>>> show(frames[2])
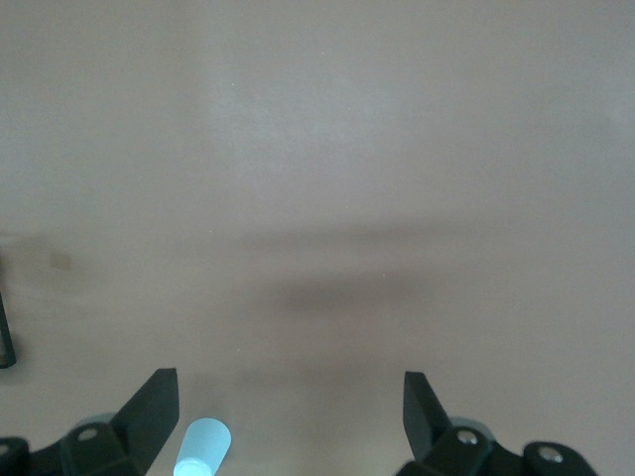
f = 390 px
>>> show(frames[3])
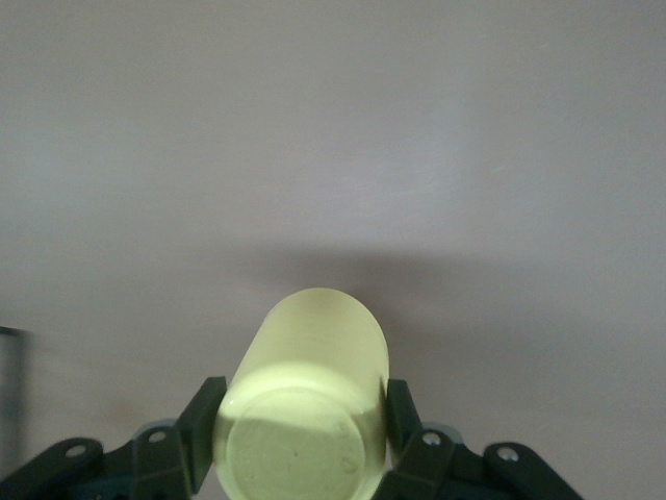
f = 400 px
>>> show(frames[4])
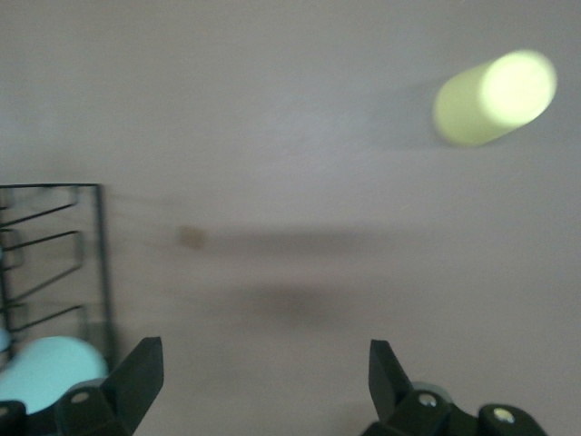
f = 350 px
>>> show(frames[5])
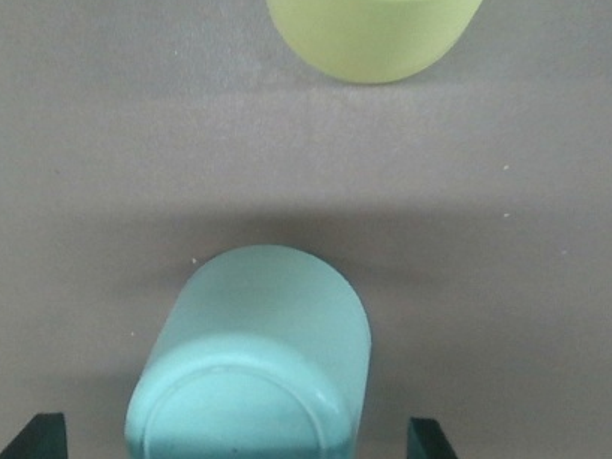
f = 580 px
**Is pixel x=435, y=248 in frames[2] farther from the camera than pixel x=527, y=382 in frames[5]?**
Yes.

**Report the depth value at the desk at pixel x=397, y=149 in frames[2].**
Approx. 21.7 inches.

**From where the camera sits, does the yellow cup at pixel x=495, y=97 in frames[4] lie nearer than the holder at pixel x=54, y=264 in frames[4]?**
Yes.

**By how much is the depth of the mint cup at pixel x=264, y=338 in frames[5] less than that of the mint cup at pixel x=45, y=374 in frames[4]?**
7.1 inches.

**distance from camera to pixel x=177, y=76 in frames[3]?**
Approx. 12.9 inches.

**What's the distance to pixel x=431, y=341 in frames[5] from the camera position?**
Approx. 8.6 inches.

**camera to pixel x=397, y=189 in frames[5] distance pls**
Approx. 8.3 inches.

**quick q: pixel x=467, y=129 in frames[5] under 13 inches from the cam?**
Yes.

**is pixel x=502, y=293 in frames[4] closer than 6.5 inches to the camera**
No.

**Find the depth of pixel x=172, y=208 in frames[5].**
Approx. 8.5 inches.

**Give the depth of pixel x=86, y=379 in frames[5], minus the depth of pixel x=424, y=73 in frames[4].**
-5.3 inches.

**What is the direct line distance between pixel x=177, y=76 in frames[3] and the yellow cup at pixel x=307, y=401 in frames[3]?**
Approx. 12.1 inches.

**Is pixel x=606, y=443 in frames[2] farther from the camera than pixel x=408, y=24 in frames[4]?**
Yes.

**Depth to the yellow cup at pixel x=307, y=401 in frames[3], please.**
Approx. 4.7 inches.

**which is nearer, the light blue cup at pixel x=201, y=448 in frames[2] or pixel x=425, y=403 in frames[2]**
Pixel x=425, y=403 in frames[2].

